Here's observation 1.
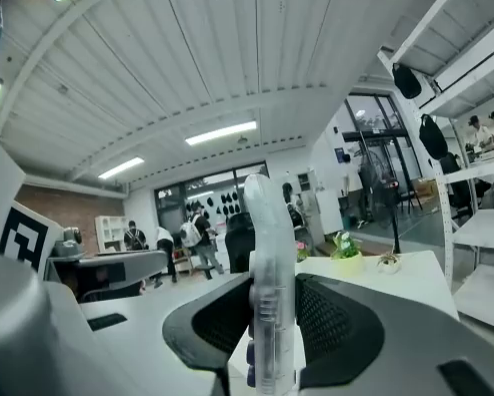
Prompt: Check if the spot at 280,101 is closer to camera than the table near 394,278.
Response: no

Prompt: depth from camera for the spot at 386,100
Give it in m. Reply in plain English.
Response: The estimated depth of the spot at 386,100 from the camera is 3.90 meters.

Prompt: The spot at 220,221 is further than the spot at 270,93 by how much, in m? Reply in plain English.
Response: The additional distance from the camera to the spot at 220,221, beyond the spot at 270,93, is 2.05 meters.

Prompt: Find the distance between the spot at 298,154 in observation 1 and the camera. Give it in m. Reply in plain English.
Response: Measured from the camera, the spot at 298,154 in observation 1 is 3.78 meters away.

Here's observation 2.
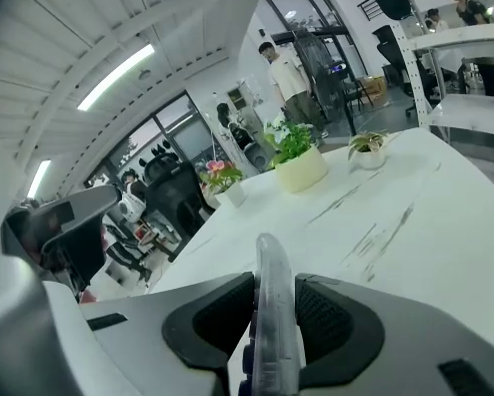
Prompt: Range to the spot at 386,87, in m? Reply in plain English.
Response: Seen from the camera, the spot at 386,87 lies at a depth of 2.93 meters.

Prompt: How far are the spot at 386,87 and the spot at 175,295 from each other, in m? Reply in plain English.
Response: distance from the spot at 386,87 to the spot at 175,295 is roughly 6.44 meters

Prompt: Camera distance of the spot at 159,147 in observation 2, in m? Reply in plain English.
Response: The depth of the spot at 159,147 in observation 2 is 3.26 meters.

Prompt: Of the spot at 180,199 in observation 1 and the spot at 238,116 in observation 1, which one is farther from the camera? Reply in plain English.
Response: Between the spot at 238,116 in observation 1 and the spot at 180,199 in observation 1, the object deeper in the scene is the spot at 180,199 in observation 1.

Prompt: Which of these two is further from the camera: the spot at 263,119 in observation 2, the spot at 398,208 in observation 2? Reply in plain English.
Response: Checking the spot at 263,119 in observation 2 against the spot at 398,208 in observation 2, the farther from the camera turns out to be the spot at 263,119 in observation 2.

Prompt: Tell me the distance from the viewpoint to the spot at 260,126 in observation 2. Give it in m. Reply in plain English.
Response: The distance between the lens and the spot at 260,126 in observation 2 is 2.93 meters.

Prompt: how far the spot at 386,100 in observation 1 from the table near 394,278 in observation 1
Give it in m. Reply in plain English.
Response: The direct distance between the spot at 386,100 in observation 1 and the table near 394,278 in observation 1 works out to 7.64 meters.

